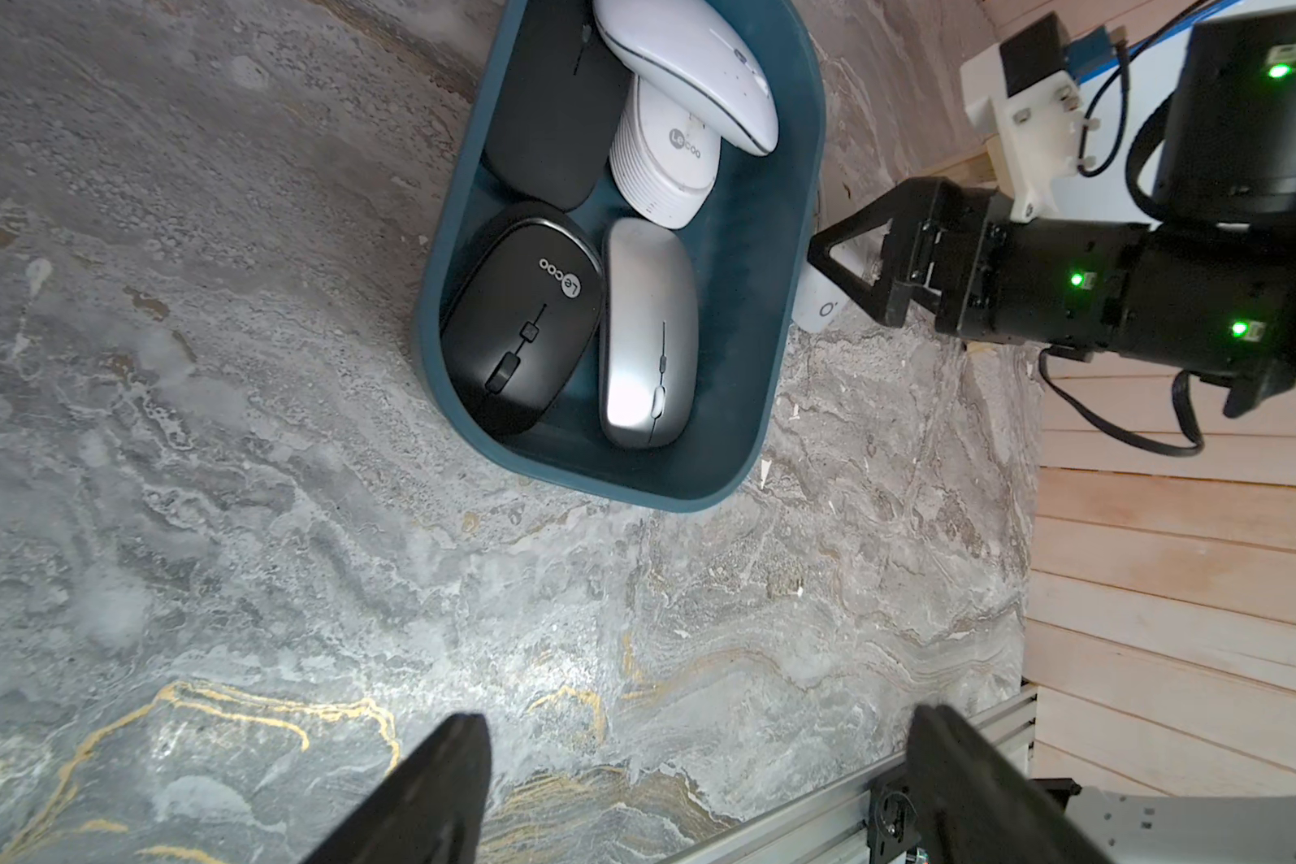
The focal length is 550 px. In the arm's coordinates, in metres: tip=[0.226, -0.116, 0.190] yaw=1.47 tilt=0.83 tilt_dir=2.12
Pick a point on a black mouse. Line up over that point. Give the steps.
Black mouse: pixel (521, 319)
Spot straight below the gripper: (419, 546)
Gap right in the picture ~ 0.030 m
Gap up in the picture ~ 0.087 m
Picture right, in the arm's axes = (cos(yaw), sin(yaw)) = (cos(1.47), sin(1.47)) = (0.101, 0.995)
Picture up, in the arm's axes = (-sin(yaw), cos(yaw)) = (-0.995, 0.101)
Move = gap right * picture right + gap up * picture up = 0.030 * (0.101, 0.995) + 0.087 * (-0.995, 0.101) = (-0.084, 0.039) m
Target = tip + move = (0.226, -0.116) + (-0.084, 0.039) = (0.142, -0.077) m
Length of the move = sqrt((-0.084)**2 + 0.039**2) = 0.093 m
Already lined up (within 0.02 m)? 0.093 >= 0.02, so no
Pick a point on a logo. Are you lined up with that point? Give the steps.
Logo: pixel (569, 279)
Spot straight below the gripper: (419, 546)
Gap right in the picture ~ 0.051 m
Gap up in the picture ~ 0.105 m
Picture right, in the arm's axes = (cos(yaw), sin(yaw)) = (cos(1.47), sin(1.47)) = (0.101, 0.995)
Picture up, in the arm's axes = (-sin(yaw), cos(yaw)) = (-0.995, 0.101)
Move = gap right * picture right + gap up * picture up = 0.051 * (0.101, 0.995) + 0.105 * (-0.995, 0.101) = (-0.099, 0.061) m
Target = tip + move = (0.226, -0.116) + (-0.099, 0.061) = (0.127, -0.055) m
Length of the move = sqrt((-0.099)**2 + 0.061**2) = 0.116 m
Lined up (within 0.02 m)? 0.116 >= 0.02, so no
